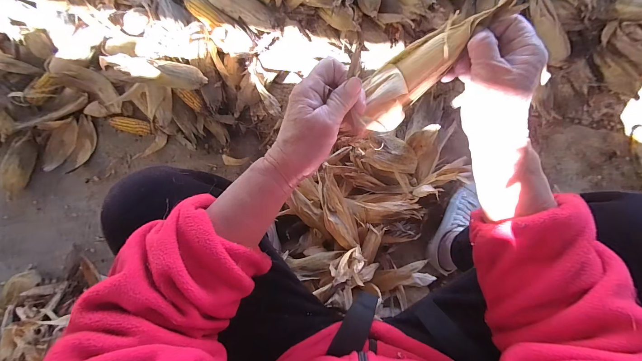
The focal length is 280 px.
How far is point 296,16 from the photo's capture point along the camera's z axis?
27.39 inches

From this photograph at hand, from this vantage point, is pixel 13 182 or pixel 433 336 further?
pixel 13 182

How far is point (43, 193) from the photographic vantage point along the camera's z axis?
85.5cm

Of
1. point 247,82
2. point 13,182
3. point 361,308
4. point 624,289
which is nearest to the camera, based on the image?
point 624,289

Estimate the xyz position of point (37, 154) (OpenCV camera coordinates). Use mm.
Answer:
(-870, -80, 859)

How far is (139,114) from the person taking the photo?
2.758 feet

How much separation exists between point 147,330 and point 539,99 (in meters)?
0.857

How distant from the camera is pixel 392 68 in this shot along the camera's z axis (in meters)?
0.292

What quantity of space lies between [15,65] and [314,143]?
1127 mm

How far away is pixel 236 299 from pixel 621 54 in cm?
88.2

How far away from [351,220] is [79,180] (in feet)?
2.745

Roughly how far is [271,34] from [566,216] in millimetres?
713

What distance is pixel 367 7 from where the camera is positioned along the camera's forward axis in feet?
2.239

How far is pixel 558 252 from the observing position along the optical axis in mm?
236

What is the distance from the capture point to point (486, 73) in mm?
254

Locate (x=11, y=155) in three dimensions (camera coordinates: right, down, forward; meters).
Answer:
(-0.921, -0.073, 0.832)

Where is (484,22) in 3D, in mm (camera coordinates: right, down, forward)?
(156, -150, 266)

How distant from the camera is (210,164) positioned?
2.591 feet

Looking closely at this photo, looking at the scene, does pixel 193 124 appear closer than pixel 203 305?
No

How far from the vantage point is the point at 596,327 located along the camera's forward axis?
22.4 cm

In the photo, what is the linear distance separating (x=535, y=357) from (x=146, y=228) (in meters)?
0.350

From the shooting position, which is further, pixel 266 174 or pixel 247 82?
pixel 247 82

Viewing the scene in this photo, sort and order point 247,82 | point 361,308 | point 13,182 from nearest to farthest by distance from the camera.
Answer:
point 361,308 < point 247,82 < point 13,182
